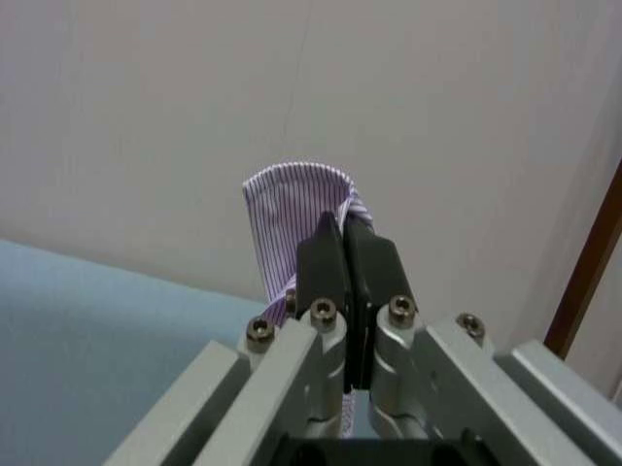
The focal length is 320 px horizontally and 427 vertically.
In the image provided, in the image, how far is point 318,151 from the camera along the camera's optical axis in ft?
2.132

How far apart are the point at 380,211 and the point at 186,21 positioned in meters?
0.475

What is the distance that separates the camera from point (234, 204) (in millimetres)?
649

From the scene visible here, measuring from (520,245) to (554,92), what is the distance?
275 mm

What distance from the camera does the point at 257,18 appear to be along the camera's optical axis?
0.576m

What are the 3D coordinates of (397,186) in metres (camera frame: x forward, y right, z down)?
(0.694, 0.197, -0.080)

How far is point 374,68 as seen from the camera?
630mm

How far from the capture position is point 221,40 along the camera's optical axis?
1.882 feet

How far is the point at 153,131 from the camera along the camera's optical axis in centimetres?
59.0

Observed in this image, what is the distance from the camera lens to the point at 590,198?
0.795m

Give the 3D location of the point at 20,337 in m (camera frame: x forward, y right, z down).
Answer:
(0.514, -0.474, 0.126)

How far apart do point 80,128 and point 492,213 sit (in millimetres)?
881

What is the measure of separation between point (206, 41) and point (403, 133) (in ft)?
1.356

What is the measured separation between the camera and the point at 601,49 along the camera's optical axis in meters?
0.701

